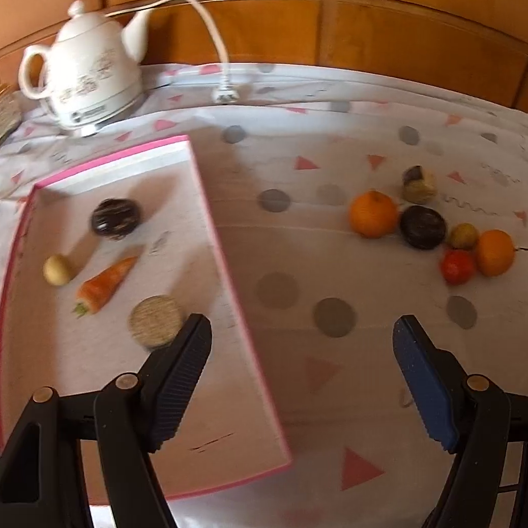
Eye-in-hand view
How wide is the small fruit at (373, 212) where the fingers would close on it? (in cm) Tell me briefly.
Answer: Width-wise, the small fruit at (373, 212) comes in at 4.0 cm.
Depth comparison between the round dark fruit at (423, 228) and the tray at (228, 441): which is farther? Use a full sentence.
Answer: Comparing how far the round dark fruit at (423, 228) and the tray at (228, 441) are from the camera, the farther is the round dark fruit.
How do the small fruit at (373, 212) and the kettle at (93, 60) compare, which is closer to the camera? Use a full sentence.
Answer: Of the kettle at (93, 60) and the small fruit at (373, 212), the one nearer the lens is the small fruit.
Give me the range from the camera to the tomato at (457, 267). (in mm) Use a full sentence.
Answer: The distance between the lens and the tomato at (457, 267) is 221 mm.
